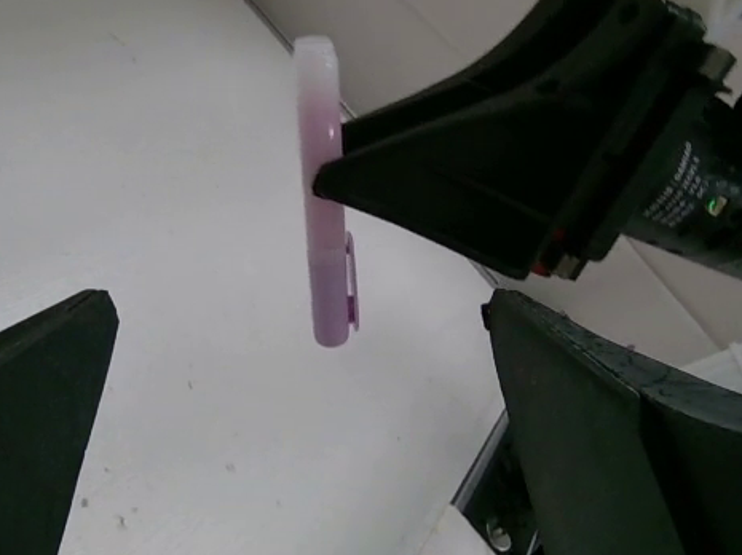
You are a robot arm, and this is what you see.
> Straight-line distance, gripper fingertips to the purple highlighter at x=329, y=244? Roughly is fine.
The straight-line distance between the gripper tips and the purple highlighter is 7 cm.
